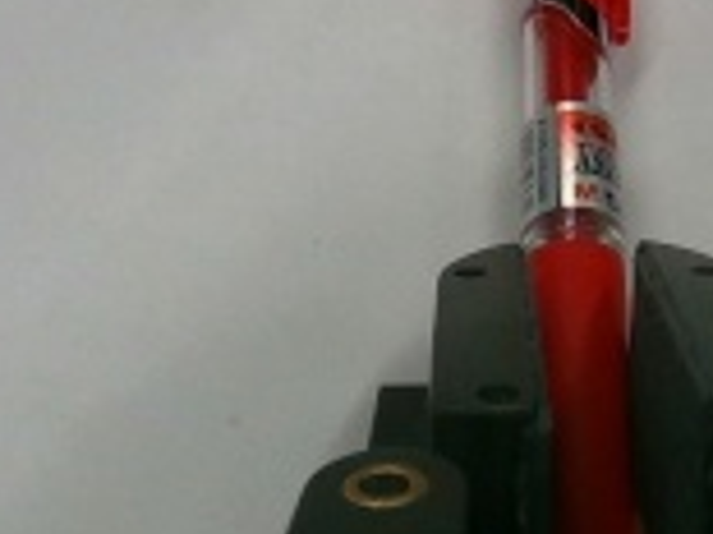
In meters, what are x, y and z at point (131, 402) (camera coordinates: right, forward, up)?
(-0.025, 0.115, -0.015)

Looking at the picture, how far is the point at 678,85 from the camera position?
0.435 ft

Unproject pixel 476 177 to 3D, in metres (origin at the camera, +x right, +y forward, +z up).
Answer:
(0.015, 0.127, 0.011)

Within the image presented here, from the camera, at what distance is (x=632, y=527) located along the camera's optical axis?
3.53 inches

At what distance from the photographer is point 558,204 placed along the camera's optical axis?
4.21 inches

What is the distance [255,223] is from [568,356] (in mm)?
46

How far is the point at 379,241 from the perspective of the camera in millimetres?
124

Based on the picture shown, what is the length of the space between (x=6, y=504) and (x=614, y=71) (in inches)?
3.58

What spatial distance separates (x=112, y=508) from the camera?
0.109 m

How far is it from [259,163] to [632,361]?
0.187 ft

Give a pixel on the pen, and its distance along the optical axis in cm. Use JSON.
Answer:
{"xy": [577, 287], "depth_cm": 10.1}

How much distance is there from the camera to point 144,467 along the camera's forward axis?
11.1 centimetres

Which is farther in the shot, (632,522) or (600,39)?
(600,39)

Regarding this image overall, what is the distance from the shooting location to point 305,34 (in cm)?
14.3

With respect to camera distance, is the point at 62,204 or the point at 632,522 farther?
the point at 62,204

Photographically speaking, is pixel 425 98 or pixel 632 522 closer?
pixel 632 522

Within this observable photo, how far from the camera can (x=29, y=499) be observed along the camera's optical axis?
0.110 meters

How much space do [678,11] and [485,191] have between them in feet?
0.138
